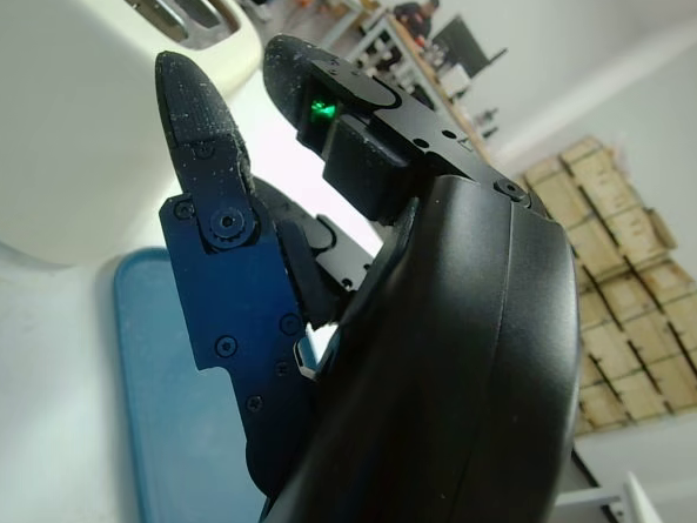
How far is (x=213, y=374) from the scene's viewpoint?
261 millimetres

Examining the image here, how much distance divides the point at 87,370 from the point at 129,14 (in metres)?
0.188

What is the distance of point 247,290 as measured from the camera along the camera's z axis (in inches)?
2.76

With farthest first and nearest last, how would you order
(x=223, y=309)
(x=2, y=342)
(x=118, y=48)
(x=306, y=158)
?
(x=306, y=158)
(x=2, y=342)
(x=118, y=48)
(x=223, y=309)

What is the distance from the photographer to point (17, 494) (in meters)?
0.155

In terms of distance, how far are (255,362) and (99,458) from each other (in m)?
0.191

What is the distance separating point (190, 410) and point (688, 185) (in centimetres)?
359.1

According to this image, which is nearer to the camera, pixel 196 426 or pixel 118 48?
pixel 118 48

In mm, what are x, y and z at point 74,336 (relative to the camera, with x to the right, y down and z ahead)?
(-164, 45, 203)

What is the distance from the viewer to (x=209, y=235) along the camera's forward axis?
0.070 meters

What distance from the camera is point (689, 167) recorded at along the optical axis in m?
2.623

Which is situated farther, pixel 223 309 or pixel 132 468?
pixel 132 468

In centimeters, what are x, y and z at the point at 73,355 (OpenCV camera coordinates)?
(-16.1, 5.5, 19.8)

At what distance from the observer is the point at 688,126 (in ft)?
8.460

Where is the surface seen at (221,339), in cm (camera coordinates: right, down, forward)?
(-2.5, 1.5, 6.8)

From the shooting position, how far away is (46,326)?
195 millimetres

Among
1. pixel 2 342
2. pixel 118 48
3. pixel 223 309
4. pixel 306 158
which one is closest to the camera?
pixel 223 309

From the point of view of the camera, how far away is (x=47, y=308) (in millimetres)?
199

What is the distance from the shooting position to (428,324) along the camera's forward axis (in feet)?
0.178

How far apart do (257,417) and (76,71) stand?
153 mm

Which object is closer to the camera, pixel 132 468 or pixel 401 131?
pixel 401 131

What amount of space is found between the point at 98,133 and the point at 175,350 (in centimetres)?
15.5

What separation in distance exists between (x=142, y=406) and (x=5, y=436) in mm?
67
